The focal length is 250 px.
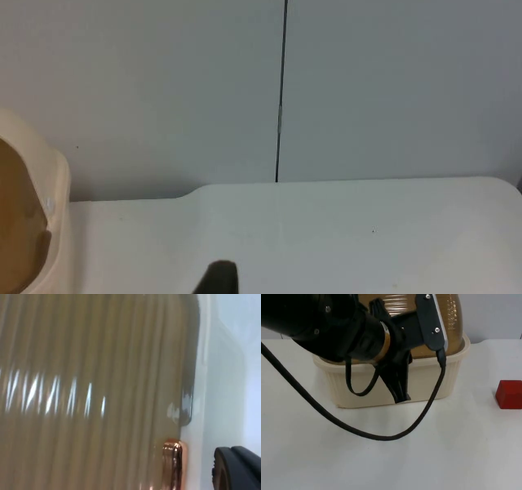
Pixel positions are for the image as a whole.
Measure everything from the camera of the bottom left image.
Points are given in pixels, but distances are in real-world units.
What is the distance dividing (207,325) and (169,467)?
0.20 m

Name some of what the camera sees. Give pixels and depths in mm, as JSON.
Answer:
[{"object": "copper-coloured clasp", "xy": [174, 465], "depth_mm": 162}]

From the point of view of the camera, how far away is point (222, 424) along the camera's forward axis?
0.824 feet

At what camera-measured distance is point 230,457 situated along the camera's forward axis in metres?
0.12

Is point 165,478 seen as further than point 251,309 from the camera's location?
No

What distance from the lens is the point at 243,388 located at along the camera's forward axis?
0.868ft

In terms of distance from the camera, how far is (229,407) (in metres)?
0.26

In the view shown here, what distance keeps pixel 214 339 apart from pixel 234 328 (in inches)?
0.97

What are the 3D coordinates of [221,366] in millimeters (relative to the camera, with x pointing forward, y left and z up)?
(266, -94, 31)

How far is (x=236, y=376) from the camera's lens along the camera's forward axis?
0.27 meters

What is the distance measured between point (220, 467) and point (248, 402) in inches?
6.25

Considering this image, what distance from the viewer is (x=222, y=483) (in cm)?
11.1

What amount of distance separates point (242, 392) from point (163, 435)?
14.0cm

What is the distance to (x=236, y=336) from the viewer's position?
278mm

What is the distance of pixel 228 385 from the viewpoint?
262 mm

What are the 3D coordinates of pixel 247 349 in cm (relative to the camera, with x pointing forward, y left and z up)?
(26.8, -12.3, 5.0)

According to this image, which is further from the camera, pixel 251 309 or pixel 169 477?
pixel 251 309
